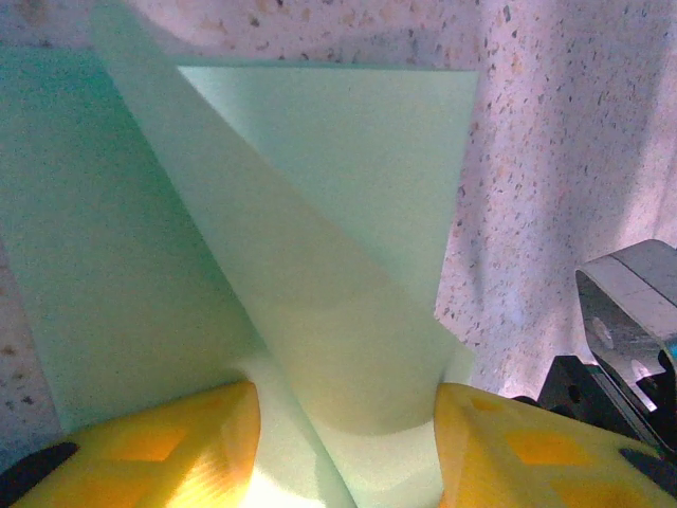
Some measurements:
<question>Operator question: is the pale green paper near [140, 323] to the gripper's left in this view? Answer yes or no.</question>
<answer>Yes</answer>
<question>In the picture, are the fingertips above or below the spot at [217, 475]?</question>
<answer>Above</answer>
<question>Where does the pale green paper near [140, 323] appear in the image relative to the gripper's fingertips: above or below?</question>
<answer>Above</answer>
